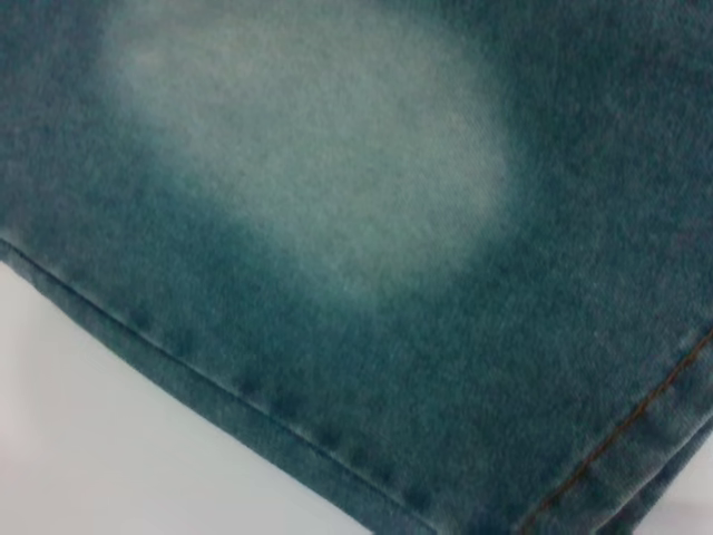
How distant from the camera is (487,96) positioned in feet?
0.707

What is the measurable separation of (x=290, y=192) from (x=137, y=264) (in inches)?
2.68

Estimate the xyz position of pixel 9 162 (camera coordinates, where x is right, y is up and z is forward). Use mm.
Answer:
(-149, 45, 287)

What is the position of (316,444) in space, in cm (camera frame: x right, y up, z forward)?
(-1.6, -5.8, 22.4)

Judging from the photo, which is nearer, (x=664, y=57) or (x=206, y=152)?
(x=664, y=57)

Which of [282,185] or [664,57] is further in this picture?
[282,185]

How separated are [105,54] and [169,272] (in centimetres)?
9.6

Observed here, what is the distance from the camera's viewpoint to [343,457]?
0.220m

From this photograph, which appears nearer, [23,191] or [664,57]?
[664,57]

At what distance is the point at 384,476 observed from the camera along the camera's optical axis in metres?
0.214

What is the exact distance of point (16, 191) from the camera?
0.284 m

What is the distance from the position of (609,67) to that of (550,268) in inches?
2.42

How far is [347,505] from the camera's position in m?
0.219

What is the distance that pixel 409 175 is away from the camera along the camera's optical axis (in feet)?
0.733

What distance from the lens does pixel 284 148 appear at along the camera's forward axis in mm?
241

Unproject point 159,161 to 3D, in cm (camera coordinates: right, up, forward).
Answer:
(-7.9, 4.2, 26.1)

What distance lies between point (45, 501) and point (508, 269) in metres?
0.199

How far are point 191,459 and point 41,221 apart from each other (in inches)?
4.61

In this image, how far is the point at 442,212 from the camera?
0.218 meters

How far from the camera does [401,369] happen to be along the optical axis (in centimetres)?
21.8

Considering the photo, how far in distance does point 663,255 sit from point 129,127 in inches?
7.83
